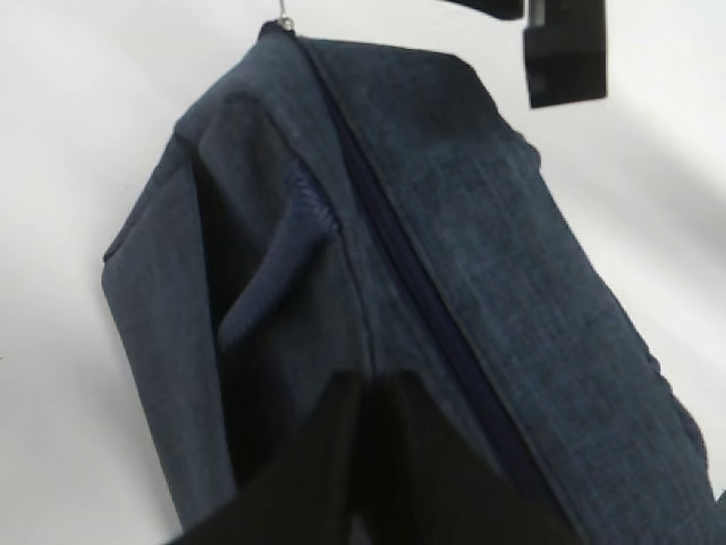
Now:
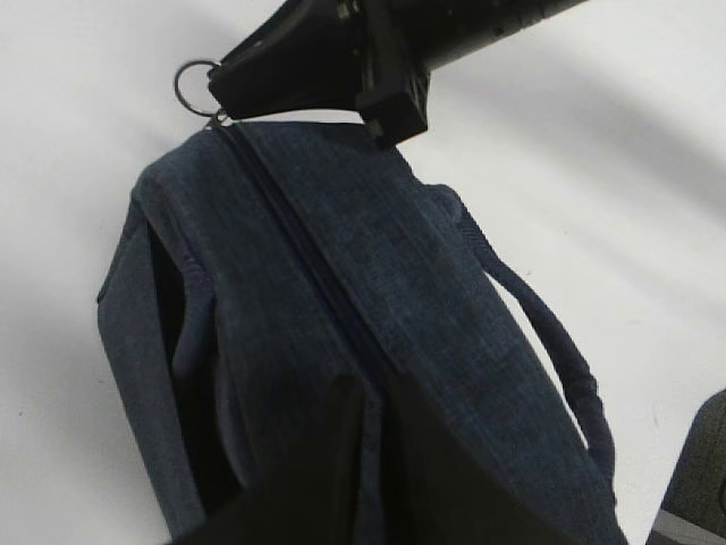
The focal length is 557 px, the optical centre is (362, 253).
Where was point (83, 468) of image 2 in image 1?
[30, 417]
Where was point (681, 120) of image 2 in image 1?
[721, 177]
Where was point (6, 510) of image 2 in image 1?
out of view
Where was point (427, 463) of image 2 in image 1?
on the gripper
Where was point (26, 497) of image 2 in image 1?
out of view
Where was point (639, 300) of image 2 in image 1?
[663, 349]
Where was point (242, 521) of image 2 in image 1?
on the gripper
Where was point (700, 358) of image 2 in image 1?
[723, 422]
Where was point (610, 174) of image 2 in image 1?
[645, 216]
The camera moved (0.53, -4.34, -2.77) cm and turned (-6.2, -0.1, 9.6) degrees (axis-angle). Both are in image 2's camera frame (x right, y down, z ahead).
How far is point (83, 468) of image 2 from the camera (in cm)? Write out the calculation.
In image 1: (30, 417)
Lens distortion: small
Corrected for the turn = (30, 417) rotated by (6.2, 0.1, -9.6) degrees = (67, 404)
Shift in y = 404 - 468 = -64 px
Pixels from centre = 404 - 253 = 151 px
Depth = (focal length * move down - pixels from centre * move ahead) / shift = (557 * (-4.34) - 151 * (-2.77)) / (-64) = (-2417.38 - (-418.27)) / (-64) = -1999.11 / (-64) = 31.2 cm
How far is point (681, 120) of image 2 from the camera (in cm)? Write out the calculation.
In image 1: (721, 177)
Lens distortion: small
Corrected for the turn = (721, 177) rotated by (6.2, 0.1, -9.6) degrees = (709, 53)
Shift in y = 53 - 120 = -67 px
Pixels from centre = 53 - 253 = -200 px
Depth = (focal length * move down - pixels from centre * move ahead) / shift = (557 * (-4.34) - (-200) * (-2.77)) / (-67) = (-2417.38 - 554) / (-67) = -2971.38 / (-67) = 44.3 cm
